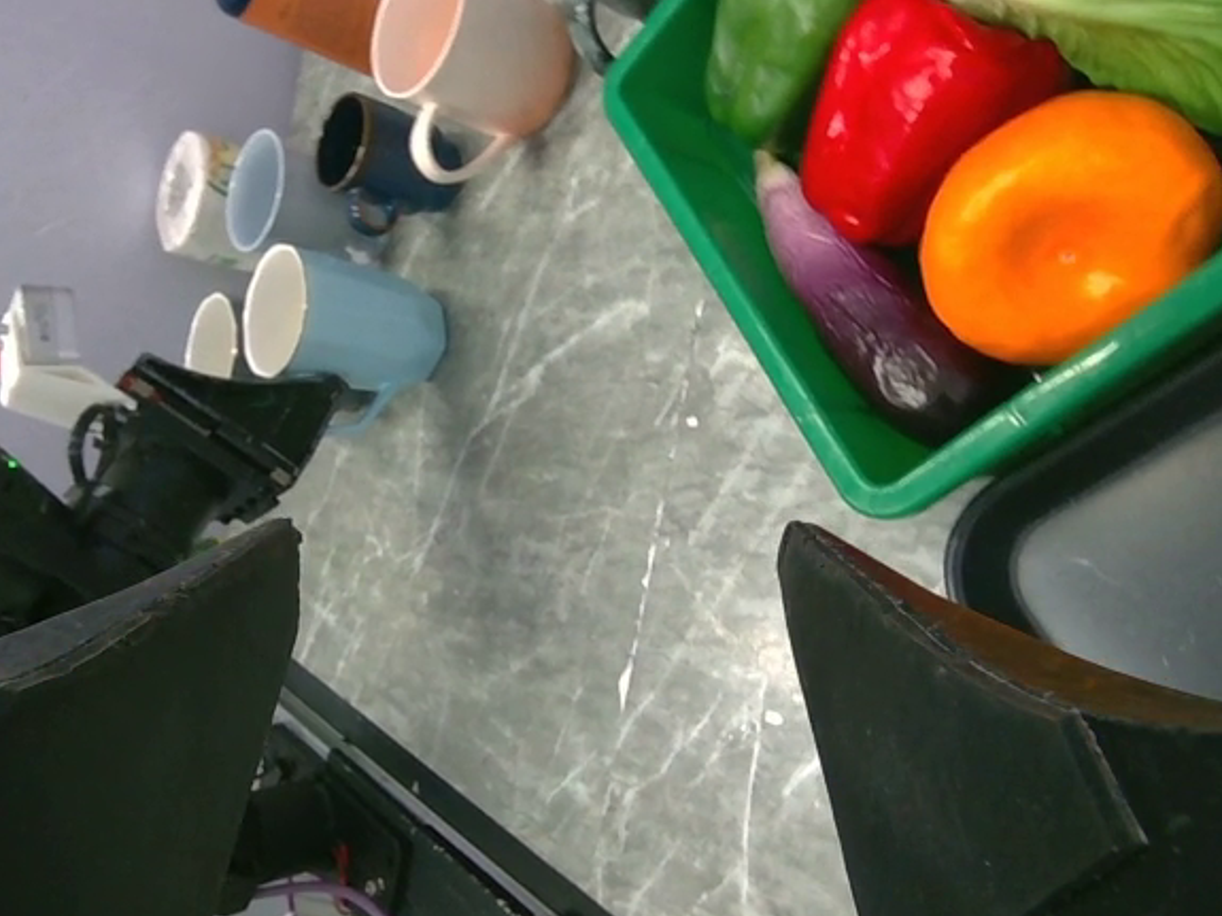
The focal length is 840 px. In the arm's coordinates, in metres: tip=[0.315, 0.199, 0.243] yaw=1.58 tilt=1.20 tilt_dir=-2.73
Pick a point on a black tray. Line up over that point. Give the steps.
Black tray: pixel (1097, 549)
Spot straight below the gripper: (997, 554)
Error right in the image ≈ 0.029 m
Error up in the image ≈ 0.002 m
Image right, in the arm's axes = (cos(yaw), sin(yaw)) = (cos(1.58), sin(1.58)) = (-0.009, 1.000)
Image up, in the arm's axes = (-sin(yaw), cos(yaw)) = (-1.000, -0.009)
Move = error right × image right + error up × image up = 0.029 × (-0.009, 1.000) + 0.002 × (-1.000, -0.009) = (-0.002, 0.029) m
Goal = tip + move = (0.315, 0.199) + (-0.002, 0.029) = (0.313, 0.228) m
Distance to move = √((-0.002)² + 0.029²) = 0.029 m
Lined up to begin with (within 0.02 m)? 0.029 ≥ 0.02, so no
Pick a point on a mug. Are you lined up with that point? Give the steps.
Mug: pixel (324, 315)
Spot straight below the gripper: (997, 554)
Error right in the image ≈ -0.324 m
Error up in the image ≈ 0.140 m
Image right, in the arm's axes = (cos(yaw), sin(yaw)) = (cos(1.58), sin(1.58)) = (-0.009, 1.000)
Image up, in the arm's axes = (-sin(yaw), cos(yaw)) = (-1.000, -0.009)
Move = error right × image right + error up × image up = -0.324 × (-0.009, 1.000) + 0.140 × (-1.000, -0.009) = (-0.137, -0.325) m
Goal = tip + move = (0.315, 0.199) + (-0.137, -0.325) = (0.178, -0.126) m
Distance to move = √((-0.137)² + (-0.325)²) = 0.353 m
Lined up (within 0.02 m)? 0.353 ≥ 0.02, so no
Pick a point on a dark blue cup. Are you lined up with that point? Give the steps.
Dark blue cup: pixel (366, 164)
Spot straight below the gripper: (997, 554)
Error right in the image ≈ -0.322 m
Error up in the image ≈ 0.241 m
Image right, in the arm's axes = (cos(yaw), sin(yaw)) = (cos(1.58), sin(1.58)) = (-0.009, 1.000)
Image up, in the arm's axes = (-sin(yaw), cos(yaw)) = (-1.000, -0.009)
Move = error right × image right + error up × image up = -0.322 × (-0.009, 1.000) + 0.241 × (-1.000, -0.009) = (-0.238, -0.324) m
Goal = tip + move = (0.315, 0.199) + (-0.238, -0.324) = (0.077, -0.125) m
Distance to move = √((-0.238)² + (-0.324)²) = 0.402 m
Lined up (within 0.02 m)? 0.402 ≥ 0.02, so no
